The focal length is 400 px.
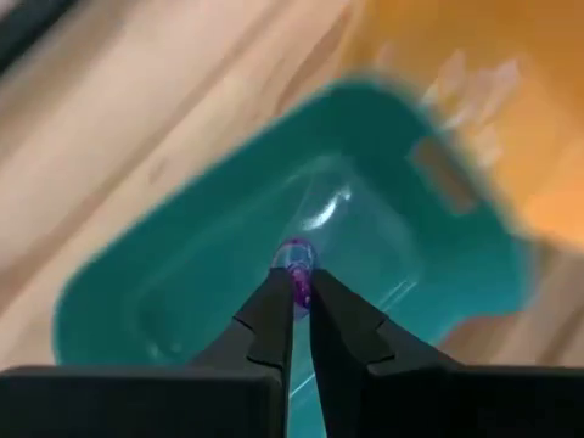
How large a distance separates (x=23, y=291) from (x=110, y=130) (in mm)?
107

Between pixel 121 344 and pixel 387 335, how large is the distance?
189 millimetres

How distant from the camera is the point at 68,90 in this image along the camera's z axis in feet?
0.76

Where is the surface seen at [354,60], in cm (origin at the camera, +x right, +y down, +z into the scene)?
(4.3, -10.9, 27.5)

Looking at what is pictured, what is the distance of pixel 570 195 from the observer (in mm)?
278

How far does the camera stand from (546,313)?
293 millimetres

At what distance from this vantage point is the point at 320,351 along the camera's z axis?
0.08m

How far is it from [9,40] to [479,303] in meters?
0.32

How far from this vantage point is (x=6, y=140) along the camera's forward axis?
0.22m

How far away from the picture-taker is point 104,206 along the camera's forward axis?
0.757ft

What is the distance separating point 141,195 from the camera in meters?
0.24

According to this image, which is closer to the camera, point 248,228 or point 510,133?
point 248,228

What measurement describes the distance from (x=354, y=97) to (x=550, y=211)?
0.15 metres

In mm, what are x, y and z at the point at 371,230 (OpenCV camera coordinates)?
(52, 8, 264)

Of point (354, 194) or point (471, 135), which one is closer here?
point (354, 194)

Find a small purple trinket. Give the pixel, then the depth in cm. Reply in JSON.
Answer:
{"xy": [298, 270], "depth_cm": 10.3}

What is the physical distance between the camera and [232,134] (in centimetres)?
25.3

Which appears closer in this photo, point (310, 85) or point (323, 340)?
point (323, 340)
